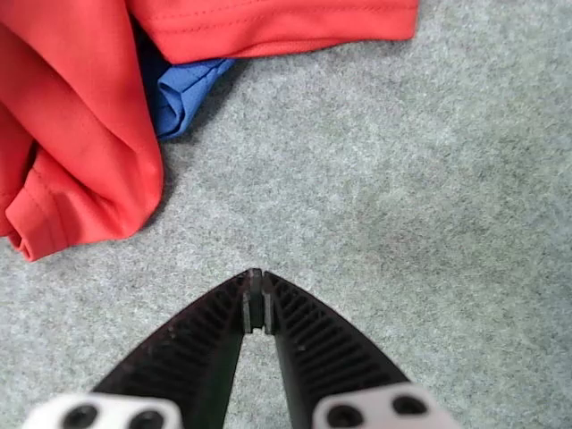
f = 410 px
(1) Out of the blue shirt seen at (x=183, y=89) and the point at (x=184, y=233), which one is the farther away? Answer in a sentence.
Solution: The point at (x=184, y=233) is further.
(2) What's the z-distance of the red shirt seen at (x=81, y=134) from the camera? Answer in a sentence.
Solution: It's roughly 0.155 metres from the lens.
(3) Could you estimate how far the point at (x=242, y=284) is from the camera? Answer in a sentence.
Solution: Its depth is about 0.125 metres.
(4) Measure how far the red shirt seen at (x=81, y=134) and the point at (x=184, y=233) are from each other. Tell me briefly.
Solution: Just about 0.061 metres.
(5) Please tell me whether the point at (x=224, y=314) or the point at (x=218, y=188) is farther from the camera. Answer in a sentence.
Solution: The point at (x=218, y=188) sits farther back.
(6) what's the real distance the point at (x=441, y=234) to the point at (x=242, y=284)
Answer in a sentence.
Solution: I'd say 0.104 metres.
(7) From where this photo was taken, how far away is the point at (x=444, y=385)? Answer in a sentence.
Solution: It's 0.197 metres away.
